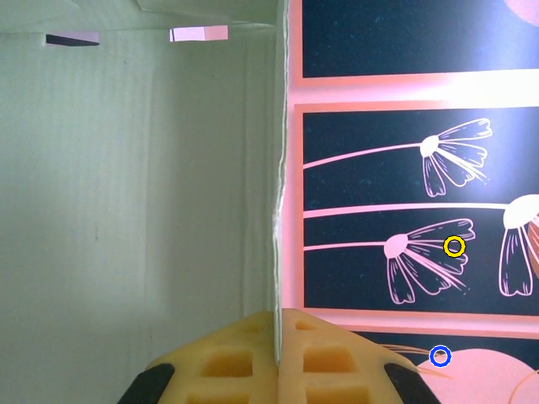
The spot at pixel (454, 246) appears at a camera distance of 48.1 centimeters.
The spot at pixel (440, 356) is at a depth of 54.9 centimeters.
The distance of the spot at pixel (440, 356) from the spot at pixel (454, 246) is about 20.4 centimeters.
